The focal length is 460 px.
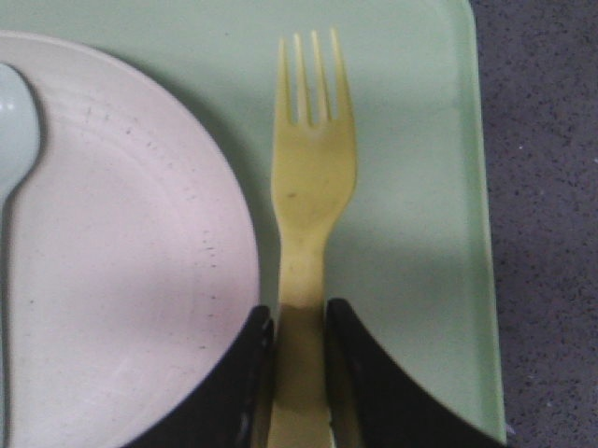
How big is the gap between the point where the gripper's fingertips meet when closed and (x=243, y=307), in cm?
7.2

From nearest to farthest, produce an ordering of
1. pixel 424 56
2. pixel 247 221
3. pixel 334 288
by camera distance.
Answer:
pixel 247 221 < pixel 334 288 < pixel 424 56

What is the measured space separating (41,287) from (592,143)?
0.27 meters

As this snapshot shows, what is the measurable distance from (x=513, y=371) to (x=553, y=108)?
0.13 m

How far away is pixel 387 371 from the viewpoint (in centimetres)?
8.1

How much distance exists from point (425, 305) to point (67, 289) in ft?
0.51

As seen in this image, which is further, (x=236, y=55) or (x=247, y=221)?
(x=236, y=55)

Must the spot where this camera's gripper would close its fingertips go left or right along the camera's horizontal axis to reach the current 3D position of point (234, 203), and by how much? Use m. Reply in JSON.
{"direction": "left", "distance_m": 0.028}

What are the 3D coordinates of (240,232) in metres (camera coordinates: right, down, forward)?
(-0.023, 0.008, 0.187)

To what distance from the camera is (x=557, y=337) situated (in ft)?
0.73

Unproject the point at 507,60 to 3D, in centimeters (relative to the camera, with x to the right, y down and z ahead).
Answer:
(11.0, -7.9, 24.1)

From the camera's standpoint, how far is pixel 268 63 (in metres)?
0.22

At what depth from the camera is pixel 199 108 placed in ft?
0.69

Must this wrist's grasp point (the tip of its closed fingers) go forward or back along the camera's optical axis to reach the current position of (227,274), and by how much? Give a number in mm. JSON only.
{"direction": "forward", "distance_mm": 76}

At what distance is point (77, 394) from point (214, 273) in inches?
2.76

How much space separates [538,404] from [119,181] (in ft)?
0.71

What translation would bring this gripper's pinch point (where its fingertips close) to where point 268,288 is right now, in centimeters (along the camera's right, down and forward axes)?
(-1.5, 0.2, 8.9)

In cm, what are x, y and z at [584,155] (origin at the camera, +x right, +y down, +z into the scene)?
(14.8, -3.0, 23.9)

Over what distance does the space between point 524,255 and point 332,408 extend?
0.16 m

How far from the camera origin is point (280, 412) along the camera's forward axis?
0.10 metres

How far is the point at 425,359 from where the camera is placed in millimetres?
209

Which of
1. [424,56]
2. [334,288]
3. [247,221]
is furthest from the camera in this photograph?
[424,56]

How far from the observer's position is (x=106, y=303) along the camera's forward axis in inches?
7.52

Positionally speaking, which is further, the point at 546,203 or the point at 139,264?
the point at 546,203

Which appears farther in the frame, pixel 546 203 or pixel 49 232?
pixel 546 203

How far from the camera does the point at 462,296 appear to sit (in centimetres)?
21.6

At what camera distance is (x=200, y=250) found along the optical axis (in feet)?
0.65
